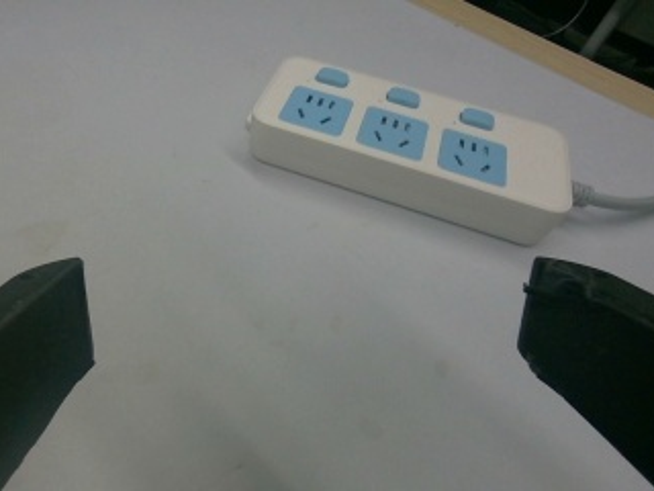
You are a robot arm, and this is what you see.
(1) Which horizontal direction does the small blue switch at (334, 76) take toward the power strip in this image, right or left?
A. right
B. left
Solution: A. right
(2) With the small blue switch as the fixed target, is the power strip moved down or up in the image?
A. down
B. up
Solution: B. up
